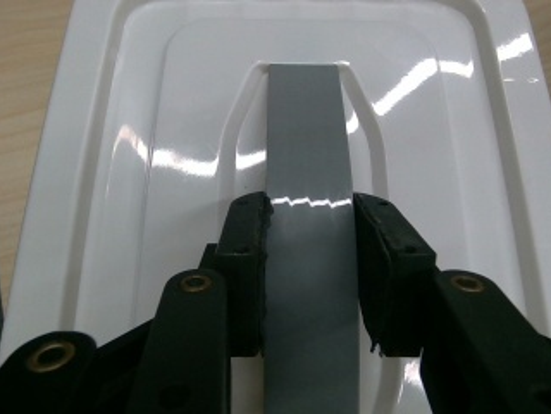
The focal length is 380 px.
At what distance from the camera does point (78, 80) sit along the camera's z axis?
5.03 inches

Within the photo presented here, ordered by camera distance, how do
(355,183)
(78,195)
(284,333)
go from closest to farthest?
(284,333) < (78,195) < (355,183)

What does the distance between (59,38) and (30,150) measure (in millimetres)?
75

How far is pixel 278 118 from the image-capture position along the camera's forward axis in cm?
11.9

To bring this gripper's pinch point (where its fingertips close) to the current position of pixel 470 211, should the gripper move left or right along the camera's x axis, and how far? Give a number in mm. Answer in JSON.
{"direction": "right", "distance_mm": 60}

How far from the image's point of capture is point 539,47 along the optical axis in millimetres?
264

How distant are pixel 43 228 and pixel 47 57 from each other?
166 millimetres

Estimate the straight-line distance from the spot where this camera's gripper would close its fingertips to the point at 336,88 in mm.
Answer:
52

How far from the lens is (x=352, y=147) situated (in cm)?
13.7

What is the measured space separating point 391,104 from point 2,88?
215mm

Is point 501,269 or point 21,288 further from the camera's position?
point 501,269

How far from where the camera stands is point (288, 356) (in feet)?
0.296

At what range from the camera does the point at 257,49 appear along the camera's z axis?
146mm

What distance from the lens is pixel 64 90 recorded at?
126 millimetres

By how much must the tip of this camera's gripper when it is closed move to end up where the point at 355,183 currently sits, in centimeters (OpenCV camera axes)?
(1.8, -1.6, 1.9)

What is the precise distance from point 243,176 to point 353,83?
6.0 cm

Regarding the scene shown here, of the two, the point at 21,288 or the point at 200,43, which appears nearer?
the point at 21,288

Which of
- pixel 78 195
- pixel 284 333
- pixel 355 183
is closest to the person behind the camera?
pixel 284 333

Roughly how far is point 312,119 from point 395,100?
0.045 meters

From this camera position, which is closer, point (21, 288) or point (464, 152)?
point (21, 288)

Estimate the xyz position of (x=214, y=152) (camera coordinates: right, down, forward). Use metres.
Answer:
(-0.021, -0.019, 0.128)

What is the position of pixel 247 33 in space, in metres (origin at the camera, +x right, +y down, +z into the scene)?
(-0.011, -0.069, 0.149)

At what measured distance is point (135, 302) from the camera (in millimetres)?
113

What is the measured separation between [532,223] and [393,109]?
6.3 cm

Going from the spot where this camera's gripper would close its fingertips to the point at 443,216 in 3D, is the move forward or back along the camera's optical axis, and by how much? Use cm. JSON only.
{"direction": "forward", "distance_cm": 2.1}

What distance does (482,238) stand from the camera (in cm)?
13.2

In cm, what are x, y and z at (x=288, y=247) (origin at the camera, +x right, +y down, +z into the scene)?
(0.3, 1.0, 9.7)
